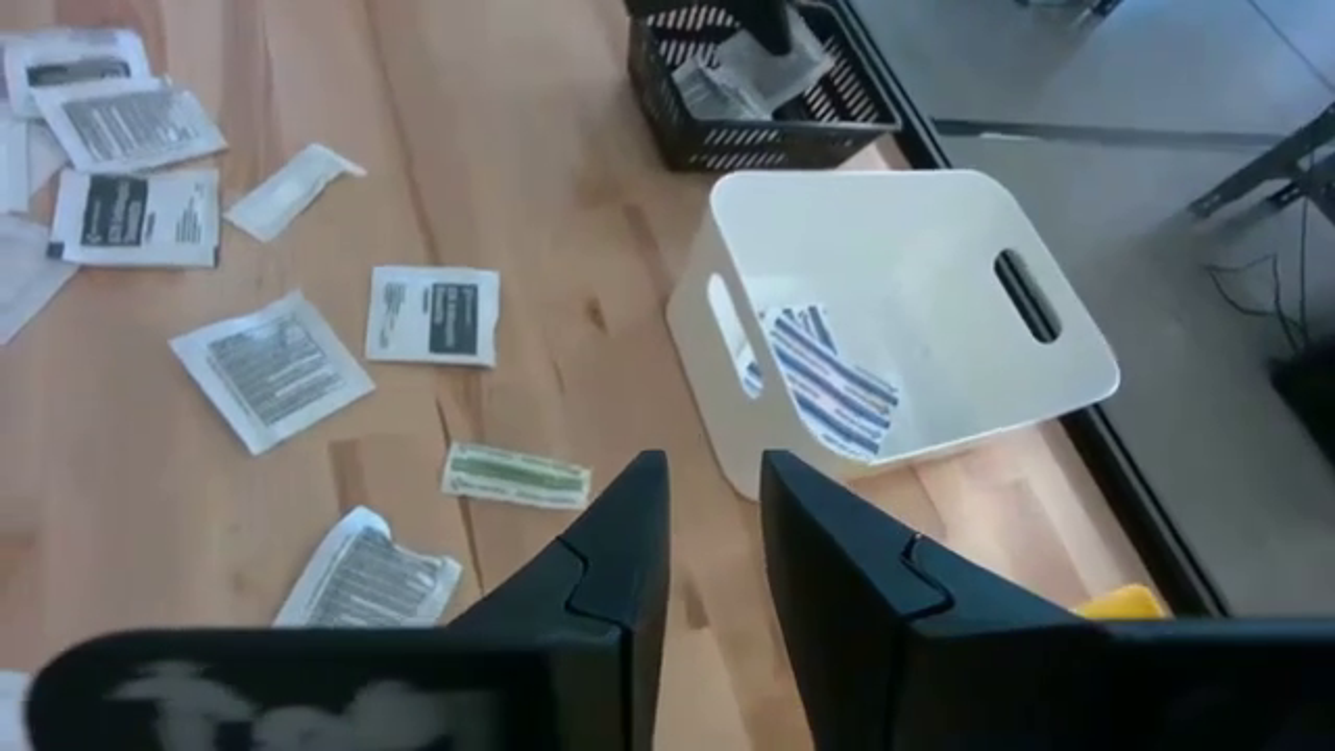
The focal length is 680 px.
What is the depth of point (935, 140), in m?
0.486
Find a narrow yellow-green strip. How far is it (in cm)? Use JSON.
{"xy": [514, 474], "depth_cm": 28.6}
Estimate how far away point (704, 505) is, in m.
0.309
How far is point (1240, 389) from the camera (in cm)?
204.5
